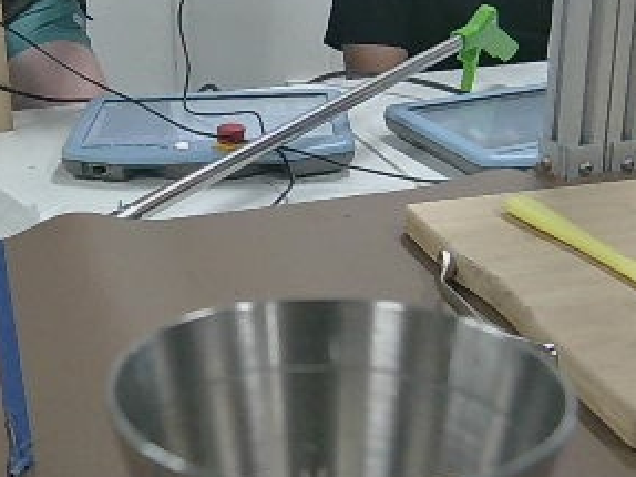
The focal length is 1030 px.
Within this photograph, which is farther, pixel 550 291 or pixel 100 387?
pixel 550 291

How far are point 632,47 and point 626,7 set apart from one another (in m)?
0.027

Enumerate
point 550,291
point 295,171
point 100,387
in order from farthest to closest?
point 295,171 > point 550,291 > point 100,387

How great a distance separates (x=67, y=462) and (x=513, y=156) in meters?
0.678

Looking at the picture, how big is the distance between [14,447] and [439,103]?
2.750 ft

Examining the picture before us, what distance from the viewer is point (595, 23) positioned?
2.151ft

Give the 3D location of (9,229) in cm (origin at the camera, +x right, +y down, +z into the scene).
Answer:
(-23.3, -0.6, 76.5)

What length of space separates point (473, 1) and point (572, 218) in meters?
0.992

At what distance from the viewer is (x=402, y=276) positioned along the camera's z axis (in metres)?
0.564

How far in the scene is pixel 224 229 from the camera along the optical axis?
0.623 metres

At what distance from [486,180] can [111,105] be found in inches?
23.91

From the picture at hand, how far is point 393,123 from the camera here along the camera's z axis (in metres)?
1.127

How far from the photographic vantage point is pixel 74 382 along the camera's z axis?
0.459 meters

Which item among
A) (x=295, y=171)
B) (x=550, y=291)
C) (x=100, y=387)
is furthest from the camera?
(x=295, y=171)

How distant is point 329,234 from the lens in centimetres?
61.6

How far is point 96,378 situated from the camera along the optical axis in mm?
463

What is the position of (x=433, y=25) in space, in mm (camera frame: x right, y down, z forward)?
(170, -315, 1525)

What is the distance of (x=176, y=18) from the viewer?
2.543m

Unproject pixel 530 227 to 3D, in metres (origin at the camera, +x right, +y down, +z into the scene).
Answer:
(0.116, -0.007, 0.579)

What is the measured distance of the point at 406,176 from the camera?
1.002m

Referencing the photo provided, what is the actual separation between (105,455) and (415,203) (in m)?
0.314

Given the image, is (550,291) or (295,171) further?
(295,171)
